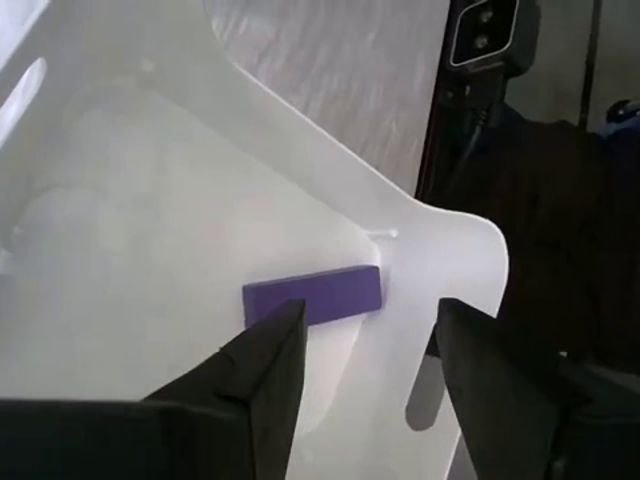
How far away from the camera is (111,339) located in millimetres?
180

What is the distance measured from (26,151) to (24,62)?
0.250ft

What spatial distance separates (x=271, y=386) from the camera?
7.0 cm

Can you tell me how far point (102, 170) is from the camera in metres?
0.18

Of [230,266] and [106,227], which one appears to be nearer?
[106,227]

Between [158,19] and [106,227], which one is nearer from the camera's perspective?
[158,19]

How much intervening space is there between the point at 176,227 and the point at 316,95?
10.7cm

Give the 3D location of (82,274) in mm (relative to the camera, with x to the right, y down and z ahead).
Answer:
(-98, 14, 176)

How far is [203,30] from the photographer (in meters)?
0.14

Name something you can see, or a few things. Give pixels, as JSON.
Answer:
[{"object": "flat purple bar block", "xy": [312, 294]}]

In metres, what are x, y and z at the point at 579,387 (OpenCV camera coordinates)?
(0.037, 0.021, 0.062)

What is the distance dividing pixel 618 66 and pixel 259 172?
247.3cm

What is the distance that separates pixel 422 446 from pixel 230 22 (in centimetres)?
21.8

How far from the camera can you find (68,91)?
17.6cm

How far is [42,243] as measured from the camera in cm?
17.0

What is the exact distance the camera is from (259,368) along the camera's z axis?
69 mm

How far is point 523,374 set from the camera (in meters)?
0.07

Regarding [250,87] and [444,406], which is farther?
[444,406]
